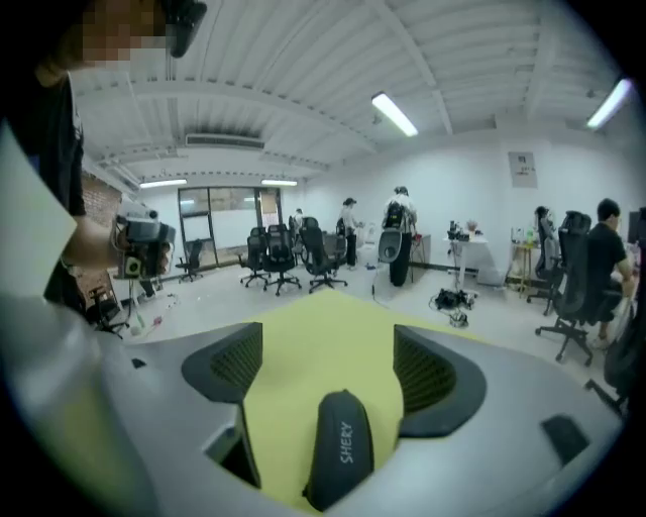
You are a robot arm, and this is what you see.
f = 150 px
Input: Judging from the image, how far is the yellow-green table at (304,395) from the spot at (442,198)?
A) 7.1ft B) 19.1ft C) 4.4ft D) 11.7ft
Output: D
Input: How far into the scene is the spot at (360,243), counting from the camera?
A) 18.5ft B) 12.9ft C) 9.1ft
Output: B
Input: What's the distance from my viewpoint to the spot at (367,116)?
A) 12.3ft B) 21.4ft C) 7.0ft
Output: C
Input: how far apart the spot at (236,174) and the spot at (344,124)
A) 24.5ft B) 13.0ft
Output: B
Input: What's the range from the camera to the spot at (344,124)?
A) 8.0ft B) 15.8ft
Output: A
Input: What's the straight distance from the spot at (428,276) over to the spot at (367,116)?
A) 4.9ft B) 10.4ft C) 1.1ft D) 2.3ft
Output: B
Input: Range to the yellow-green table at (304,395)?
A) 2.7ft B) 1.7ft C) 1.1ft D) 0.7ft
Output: D
